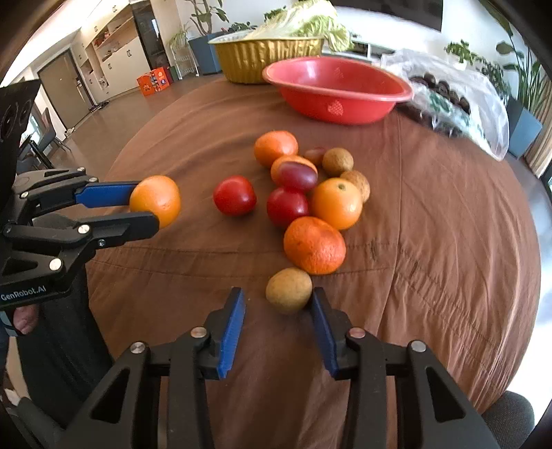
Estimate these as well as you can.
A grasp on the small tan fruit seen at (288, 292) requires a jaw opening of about 2.6 centimeters.
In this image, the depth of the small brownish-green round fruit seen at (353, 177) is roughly 14.6 centimeters.
